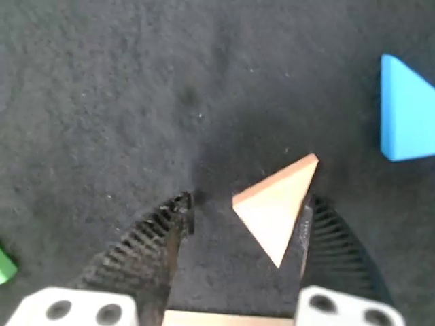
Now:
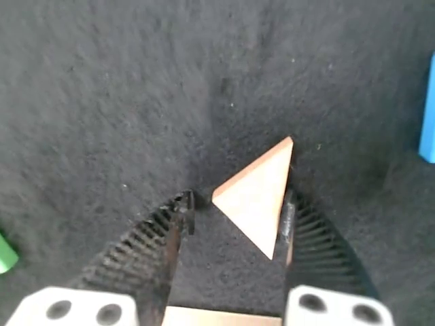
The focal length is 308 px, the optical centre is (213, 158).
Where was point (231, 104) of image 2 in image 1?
[199, 115]
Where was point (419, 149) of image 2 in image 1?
[381, 148]
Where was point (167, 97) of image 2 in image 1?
[140, 111]
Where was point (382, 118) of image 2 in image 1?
[342, 120]
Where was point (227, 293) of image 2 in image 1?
[215, 295]
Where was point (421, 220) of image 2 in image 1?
[394, 215]
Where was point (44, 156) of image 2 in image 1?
[33, 172]
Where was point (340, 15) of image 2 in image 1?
[291, 27]
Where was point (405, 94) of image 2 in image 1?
[362, 95]
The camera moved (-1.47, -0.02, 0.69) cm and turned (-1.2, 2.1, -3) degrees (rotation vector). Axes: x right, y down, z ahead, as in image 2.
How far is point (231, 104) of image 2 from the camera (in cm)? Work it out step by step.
In image 1: (199, 115)
Lens distortion: small
Without the rotation = (199, 115) rotated by (1.2, -2.1, 3) degrees = (190, 107)
Parallax in x = 190 − 231 = -41 px
Pixels from centre = 190 − 213 = -23 px
Depth = (focal length × move right − pixels from centre × move ahead) ÷ parallax = (308 × (-1.47) − (-23) × 0.69) ÷ (-41) = (-452.76 − (-15.87)) ÷ (-41) = -436.89 ÷ (-41) = 10.7 cm
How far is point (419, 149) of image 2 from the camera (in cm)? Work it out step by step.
In image 1: (381, 148)
Lens distortion: small
Without the rotation = (381, 148) rotated by (1.2, -2.1, 3) degrees = (367, 150)
Parallax in x = 367 − 419 = -52 px
Pixels from centre = 367 − 213 = 154 px
Depth = (focal length × move right − pixels from centre × move ahead) ÷ parallax = (308 × (-1.47) − 154 × 0.69) ÷ (-52) = (-452.76 − 106.26) ÷ (-52) = -559.02 ÷ (-52) = 10.8 cm
